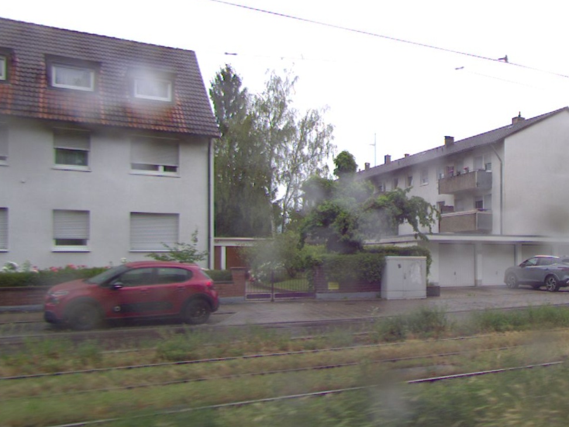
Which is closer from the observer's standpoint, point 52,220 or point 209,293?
point 209,293

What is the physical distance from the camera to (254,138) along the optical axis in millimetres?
41246

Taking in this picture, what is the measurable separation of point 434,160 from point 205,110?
24.4 m

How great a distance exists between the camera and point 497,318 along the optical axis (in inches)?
483

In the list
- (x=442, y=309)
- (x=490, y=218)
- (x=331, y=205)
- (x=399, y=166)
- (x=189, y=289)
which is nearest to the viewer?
(x=442, y=309)

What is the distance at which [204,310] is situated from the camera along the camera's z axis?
15.2 meters

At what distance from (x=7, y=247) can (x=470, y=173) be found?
27.1 metres

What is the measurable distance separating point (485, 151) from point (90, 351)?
34099 mm

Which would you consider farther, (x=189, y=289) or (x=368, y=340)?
(x=189, y=289)

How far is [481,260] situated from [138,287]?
19704 millimetres

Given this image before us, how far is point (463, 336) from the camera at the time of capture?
10.5 m

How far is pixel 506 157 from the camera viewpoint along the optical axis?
121ft

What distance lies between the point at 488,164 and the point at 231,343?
31918 mm

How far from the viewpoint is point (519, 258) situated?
96.8 ft

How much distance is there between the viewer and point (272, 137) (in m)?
41.1

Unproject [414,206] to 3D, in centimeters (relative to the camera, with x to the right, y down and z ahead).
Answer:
(494, -29, 2148)

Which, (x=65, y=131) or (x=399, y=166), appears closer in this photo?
(x=65, y=131)

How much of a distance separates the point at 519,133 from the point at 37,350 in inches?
1360

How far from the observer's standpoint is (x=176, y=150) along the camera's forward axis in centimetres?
2418

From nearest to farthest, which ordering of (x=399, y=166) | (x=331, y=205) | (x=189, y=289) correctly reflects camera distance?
(x=189, y=289) → (x=331, y=205) → (x=399, y=166)

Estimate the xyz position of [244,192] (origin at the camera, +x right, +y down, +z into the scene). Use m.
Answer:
(-2.65, -1.36, 42.20)

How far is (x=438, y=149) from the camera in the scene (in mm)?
43158

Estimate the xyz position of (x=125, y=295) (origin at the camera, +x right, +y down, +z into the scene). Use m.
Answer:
(-3.67, 1.89, 14.59)
